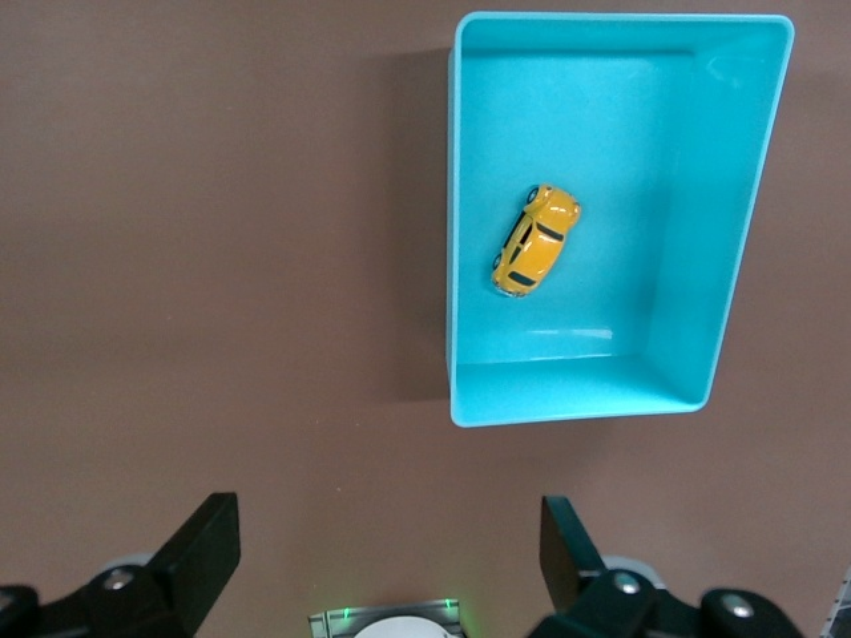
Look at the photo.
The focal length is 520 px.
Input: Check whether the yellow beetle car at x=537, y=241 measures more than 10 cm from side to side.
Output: No.
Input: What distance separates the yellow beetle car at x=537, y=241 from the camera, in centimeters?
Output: I'd estimate 46.4 cm.
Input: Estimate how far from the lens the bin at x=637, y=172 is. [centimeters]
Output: Estimated at 48.5 cm.
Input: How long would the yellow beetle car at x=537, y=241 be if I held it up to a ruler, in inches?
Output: That's around 4.2 in.
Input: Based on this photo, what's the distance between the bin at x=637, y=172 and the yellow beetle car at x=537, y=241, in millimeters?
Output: 123 mm or so.
